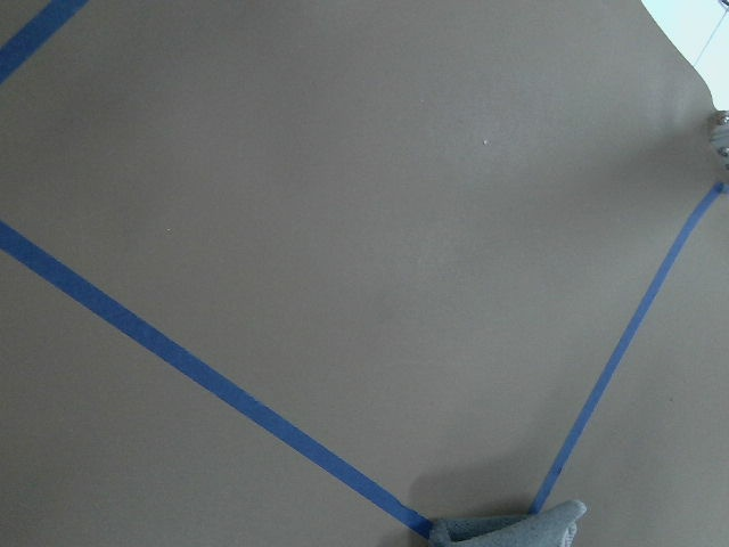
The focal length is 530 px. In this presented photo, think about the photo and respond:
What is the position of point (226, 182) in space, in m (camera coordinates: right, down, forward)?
(-0.072, -0.049, 0.277)

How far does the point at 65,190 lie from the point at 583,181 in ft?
1.07

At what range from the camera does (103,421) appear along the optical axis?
0.26 meters

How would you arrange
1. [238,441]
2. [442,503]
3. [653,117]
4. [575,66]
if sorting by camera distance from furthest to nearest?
1. [653,117]
2. [575,66]
3. [442,503]
4. [238,441]

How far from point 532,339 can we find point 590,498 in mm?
135

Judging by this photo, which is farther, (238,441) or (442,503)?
(442,503)

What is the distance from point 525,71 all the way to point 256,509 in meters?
0.32

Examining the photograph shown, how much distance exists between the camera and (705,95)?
42.8 centimetres

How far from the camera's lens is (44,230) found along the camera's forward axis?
244 mm

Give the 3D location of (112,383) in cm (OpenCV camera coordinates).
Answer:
(-12.3, 5.3, 25.8)

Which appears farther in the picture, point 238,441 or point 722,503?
point 722,503

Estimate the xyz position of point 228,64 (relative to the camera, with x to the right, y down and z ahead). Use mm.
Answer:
(-71, -110, 275)

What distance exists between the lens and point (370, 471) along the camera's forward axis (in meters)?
0.32

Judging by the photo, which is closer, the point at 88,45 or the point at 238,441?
the point at 88,45

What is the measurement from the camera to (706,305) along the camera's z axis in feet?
1.44

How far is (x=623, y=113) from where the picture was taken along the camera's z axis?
1.285 ft

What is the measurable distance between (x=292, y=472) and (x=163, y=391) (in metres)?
0.09

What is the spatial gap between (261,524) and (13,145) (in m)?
0.23

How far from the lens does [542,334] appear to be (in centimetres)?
36.8

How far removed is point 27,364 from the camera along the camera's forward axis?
243 mm

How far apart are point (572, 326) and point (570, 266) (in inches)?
1.71

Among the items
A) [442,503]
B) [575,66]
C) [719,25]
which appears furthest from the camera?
[719,25]

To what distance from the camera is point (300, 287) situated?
29.5 centimetres
